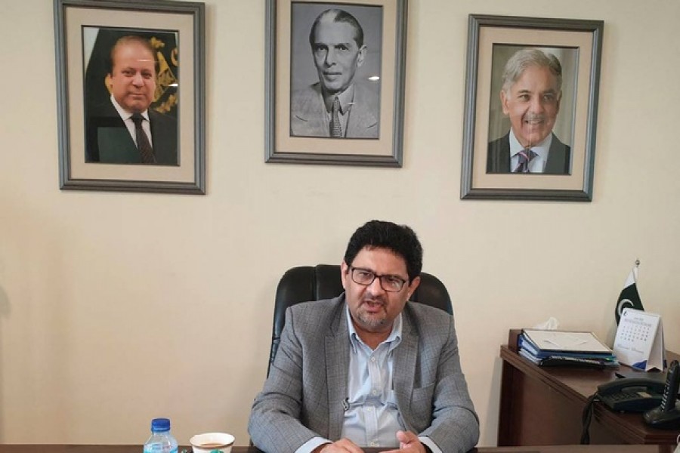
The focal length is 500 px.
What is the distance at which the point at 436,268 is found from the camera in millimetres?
2166

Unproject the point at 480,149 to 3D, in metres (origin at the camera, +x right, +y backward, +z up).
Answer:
(0.60, -2.12, 0.33)

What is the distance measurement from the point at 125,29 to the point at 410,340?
1621mm

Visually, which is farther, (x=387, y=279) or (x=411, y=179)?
(x=411, y=179)

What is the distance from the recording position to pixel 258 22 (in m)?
2.01

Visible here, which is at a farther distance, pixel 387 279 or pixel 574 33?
pixel 574 33

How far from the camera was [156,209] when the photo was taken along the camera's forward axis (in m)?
2.04

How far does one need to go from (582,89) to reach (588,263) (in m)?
0.76

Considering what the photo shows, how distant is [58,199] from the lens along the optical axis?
2008mm

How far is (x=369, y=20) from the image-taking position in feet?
6.65

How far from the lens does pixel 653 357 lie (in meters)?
1.84

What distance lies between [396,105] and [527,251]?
0.87m

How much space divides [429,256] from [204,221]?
972 mm

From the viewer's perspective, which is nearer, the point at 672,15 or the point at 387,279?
the point at 387,279

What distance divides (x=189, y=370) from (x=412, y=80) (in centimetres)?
155

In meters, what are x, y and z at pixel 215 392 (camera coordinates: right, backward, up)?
(-0.53, -2.12, -0.71)

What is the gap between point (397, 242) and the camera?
4.58 ft

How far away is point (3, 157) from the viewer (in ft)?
6.50

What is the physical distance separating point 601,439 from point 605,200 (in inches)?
42.0

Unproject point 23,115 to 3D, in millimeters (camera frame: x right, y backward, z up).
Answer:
(-1262, -1972, 444)

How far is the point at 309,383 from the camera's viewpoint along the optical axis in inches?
53.8
